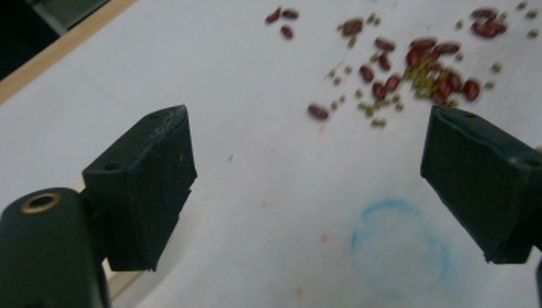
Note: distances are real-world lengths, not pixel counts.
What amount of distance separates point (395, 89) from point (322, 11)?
11.5cm

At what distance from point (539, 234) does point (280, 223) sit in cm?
12.8

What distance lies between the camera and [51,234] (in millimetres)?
64

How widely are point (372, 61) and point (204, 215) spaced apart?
0.154 m

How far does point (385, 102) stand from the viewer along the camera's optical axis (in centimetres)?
20.7

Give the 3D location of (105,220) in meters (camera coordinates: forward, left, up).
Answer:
(0.077, 0.037, -0.015)

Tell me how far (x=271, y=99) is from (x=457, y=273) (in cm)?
15.8

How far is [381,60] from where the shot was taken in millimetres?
227

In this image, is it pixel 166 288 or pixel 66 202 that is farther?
pixel 166 288

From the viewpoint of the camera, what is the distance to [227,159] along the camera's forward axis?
0.730 feet

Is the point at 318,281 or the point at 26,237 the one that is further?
the point at 318,281

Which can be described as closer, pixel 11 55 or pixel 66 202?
pixel 66 202

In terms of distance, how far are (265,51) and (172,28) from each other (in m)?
0.123

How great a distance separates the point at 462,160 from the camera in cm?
8.7

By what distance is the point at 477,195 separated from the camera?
0.082 m

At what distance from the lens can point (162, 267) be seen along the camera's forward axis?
0.193m

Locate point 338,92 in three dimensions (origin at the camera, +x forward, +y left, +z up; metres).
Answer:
(0.225, -0.047, 0.043)

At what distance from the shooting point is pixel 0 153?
12.00 inches

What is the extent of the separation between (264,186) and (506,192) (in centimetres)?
14.2

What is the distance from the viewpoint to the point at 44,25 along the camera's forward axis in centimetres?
147.4

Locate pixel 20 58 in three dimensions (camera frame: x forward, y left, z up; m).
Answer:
(1.510, 1.102, 0.421)

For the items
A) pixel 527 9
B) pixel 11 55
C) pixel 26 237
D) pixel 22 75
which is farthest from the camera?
pixel 11 55

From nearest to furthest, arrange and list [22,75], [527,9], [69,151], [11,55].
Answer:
[527,9] < [69,151] < [22,75] < [11,55]
